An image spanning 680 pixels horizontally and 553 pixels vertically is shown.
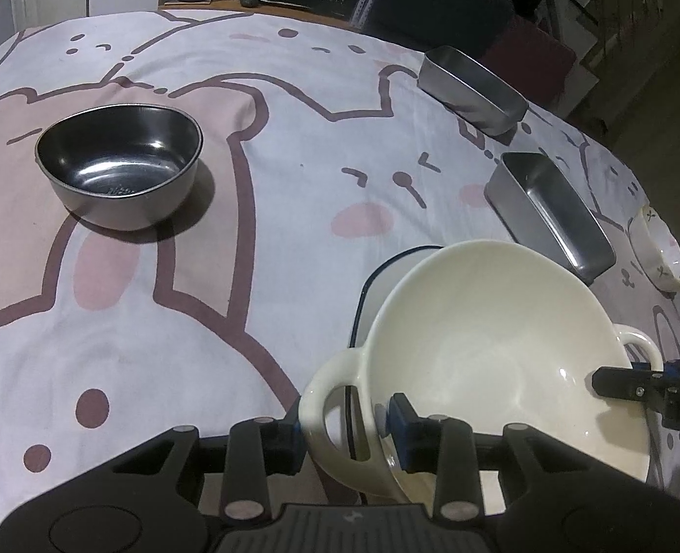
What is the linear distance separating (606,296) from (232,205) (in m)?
0.387

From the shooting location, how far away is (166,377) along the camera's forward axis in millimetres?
170

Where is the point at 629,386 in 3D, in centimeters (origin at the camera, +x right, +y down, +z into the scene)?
(17.1, 5.9, 15.9)

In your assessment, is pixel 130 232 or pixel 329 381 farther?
pixel 130 232

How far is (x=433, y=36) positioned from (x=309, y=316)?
112.4 centimetres

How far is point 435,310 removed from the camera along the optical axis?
0.611 feet

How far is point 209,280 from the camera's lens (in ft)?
0.674

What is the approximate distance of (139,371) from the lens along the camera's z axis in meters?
0.167

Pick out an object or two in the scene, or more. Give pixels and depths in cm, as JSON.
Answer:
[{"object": "cream ceramic two-handled bowl", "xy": [480, 353], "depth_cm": 19.9}, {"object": "round steel bowl", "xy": [121, 170], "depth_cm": 21.8}, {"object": "bear-print tablecloth", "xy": [255, 255], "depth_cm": 22.3}]

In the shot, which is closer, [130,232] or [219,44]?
[130,232]

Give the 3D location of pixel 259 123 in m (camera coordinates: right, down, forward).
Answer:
(-0.067, -0.130, 0.285)

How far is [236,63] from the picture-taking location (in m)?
0.326

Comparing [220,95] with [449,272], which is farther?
[220,95]

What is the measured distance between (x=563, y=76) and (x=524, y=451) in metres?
2.404

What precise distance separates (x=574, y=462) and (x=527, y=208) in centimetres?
26.4

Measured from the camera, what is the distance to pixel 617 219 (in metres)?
0.442

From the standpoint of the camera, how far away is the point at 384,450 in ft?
0.403

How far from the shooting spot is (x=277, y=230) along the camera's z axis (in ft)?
0.774
